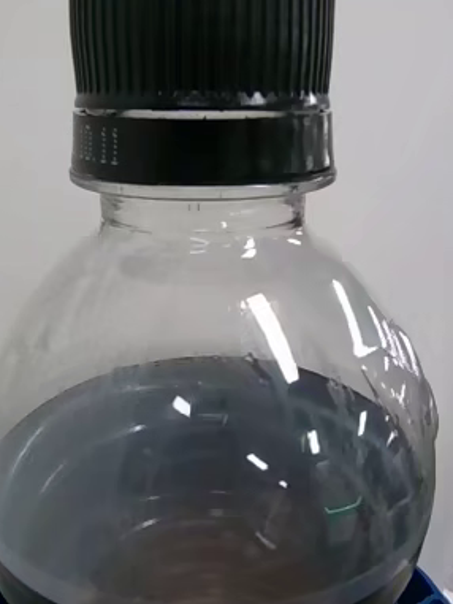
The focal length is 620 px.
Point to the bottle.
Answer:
(208,474)

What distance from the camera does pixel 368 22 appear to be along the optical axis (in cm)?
42.1

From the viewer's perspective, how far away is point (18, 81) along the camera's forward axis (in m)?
0.237

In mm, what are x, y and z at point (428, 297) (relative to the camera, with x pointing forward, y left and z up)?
(661, -212, 4)

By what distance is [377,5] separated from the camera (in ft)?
1.401

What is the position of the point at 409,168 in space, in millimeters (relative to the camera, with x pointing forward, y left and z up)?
(537, -153, 110)

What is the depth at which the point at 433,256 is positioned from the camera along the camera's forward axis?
63.6cm

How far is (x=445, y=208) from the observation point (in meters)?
0.637

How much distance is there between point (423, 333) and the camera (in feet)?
2.231

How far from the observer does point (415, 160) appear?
1.779ft

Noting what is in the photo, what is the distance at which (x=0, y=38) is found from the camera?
228 mm
